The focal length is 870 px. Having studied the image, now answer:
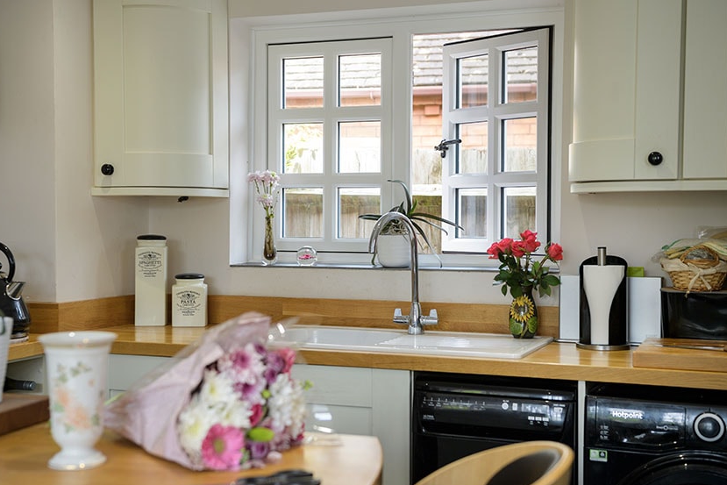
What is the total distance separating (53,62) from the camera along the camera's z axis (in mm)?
3083

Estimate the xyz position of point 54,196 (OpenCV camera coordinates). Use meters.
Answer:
(-1.09, -0.16, 3.08)

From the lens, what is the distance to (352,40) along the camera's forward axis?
11.8 ft

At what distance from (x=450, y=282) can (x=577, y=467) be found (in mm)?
930

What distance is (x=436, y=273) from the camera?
10.6 feet

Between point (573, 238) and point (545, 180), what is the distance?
355 mm

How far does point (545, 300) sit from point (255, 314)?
175 centimetres

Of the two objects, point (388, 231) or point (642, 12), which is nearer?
point (642, 12)

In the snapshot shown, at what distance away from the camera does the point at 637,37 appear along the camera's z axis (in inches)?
107

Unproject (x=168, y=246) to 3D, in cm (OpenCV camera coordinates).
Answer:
(-81, 1, 361)

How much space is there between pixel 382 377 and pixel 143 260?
3.99 feet

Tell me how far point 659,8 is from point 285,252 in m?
1.75

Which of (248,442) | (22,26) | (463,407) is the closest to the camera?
(248,442)

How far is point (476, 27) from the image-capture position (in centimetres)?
339

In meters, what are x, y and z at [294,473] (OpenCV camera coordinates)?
(-0.11, 0.37, 1.40)

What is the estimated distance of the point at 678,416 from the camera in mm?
2357

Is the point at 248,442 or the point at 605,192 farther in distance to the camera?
the point at 605,192

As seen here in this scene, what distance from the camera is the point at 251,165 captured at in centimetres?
368

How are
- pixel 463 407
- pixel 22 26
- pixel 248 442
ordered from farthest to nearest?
pixel 22 26 > pixel 463 407 > pixel 248 442

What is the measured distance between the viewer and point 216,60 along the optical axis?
341 centimetres

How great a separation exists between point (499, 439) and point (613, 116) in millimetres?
1068

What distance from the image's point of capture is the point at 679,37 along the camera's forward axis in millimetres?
2665

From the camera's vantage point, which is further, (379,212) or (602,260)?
(379,212)
